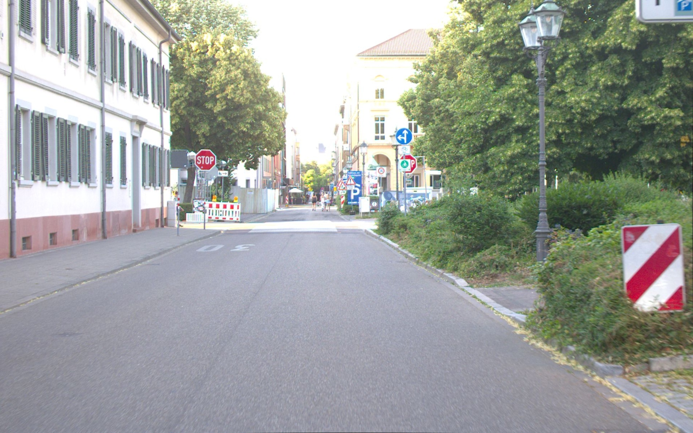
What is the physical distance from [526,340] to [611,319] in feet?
8.42

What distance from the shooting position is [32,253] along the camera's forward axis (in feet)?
90.7

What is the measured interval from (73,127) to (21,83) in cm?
548

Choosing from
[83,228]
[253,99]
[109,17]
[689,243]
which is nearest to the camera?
[689,243]

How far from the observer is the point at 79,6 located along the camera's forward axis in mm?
33277

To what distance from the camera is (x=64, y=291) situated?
19723 millimetres

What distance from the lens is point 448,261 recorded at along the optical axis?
2422 cm

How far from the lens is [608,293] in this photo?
11.0 meters

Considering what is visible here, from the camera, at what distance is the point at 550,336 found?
12.8 metres

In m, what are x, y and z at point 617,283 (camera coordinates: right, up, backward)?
(2.45, -0.64, -11.11)

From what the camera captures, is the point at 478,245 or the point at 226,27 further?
the point at 226,27

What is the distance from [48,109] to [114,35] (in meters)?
9.13

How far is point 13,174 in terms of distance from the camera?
86.0 ft

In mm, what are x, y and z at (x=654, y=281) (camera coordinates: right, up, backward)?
(2685, -596, -10706)

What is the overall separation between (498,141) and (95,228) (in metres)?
16.6

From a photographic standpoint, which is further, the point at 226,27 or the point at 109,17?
the point at 226,27

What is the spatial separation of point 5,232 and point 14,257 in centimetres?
88

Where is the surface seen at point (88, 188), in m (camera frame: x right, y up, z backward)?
(-7.09, 0.65, -34.27)

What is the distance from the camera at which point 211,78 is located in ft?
245

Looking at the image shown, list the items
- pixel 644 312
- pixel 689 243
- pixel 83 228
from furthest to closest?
pixel 83 228
pixel 689 243
pixel 644 312

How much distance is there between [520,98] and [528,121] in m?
1.20

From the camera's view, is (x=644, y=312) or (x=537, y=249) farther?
(x=537, y=249)

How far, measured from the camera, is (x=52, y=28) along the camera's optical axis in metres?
29.8
